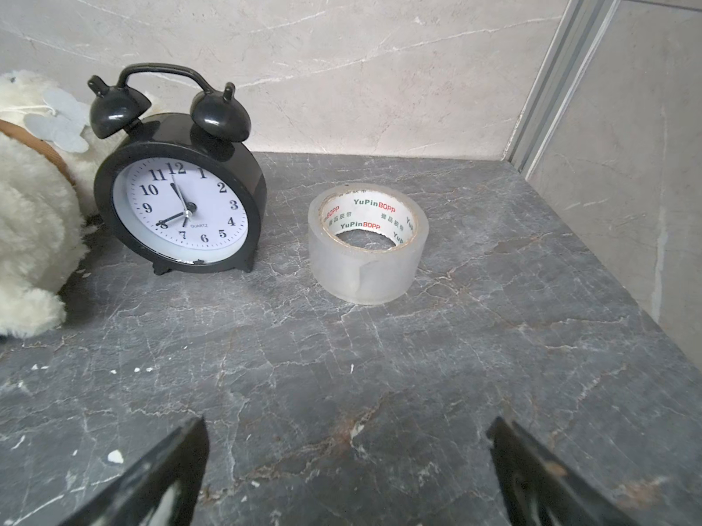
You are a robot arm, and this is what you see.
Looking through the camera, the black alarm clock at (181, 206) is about 212 mm away.
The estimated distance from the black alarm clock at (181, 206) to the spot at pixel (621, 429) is 323 mm.
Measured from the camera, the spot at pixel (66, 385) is 177 mm away.
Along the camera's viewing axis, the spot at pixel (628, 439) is 179 mm out.
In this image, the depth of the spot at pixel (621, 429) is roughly 183 mm.
